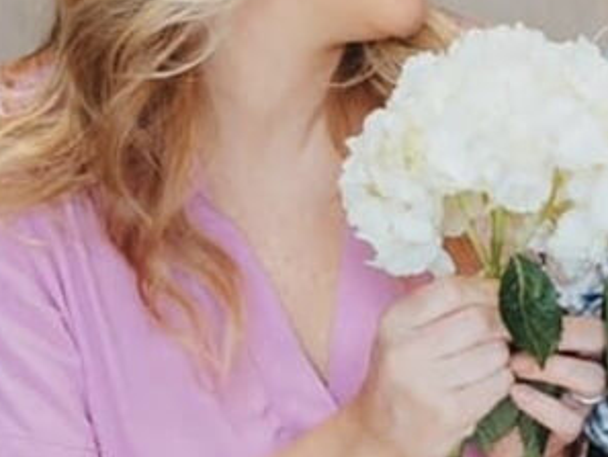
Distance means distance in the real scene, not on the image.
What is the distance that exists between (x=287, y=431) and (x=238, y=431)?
0.11ft

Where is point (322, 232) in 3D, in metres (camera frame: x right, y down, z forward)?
(0.01, 0.00, 1.60)

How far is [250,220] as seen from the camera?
1.59 m

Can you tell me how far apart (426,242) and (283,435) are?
0.37 meters

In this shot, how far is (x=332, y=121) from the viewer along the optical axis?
1.63 metres

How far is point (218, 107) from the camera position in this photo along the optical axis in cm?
160

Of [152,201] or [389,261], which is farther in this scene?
[152,201]

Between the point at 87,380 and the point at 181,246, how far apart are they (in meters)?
0.11

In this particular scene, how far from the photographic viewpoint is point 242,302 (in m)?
1.53

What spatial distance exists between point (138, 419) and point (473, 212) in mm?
411

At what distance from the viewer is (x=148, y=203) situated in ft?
5.04

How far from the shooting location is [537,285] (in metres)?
1.18

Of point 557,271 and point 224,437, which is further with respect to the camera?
point 224,437

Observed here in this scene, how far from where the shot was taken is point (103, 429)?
1.50m

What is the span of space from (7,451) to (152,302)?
5.5 inches

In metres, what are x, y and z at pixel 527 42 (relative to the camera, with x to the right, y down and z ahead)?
(0.11, -0.10, 1.15)

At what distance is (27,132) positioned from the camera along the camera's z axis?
1536 mm

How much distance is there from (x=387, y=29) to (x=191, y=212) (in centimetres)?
19

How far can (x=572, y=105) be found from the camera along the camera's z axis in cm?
110

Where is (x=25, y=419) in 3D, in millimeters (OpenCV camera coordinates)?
(-175, 120, 1454)
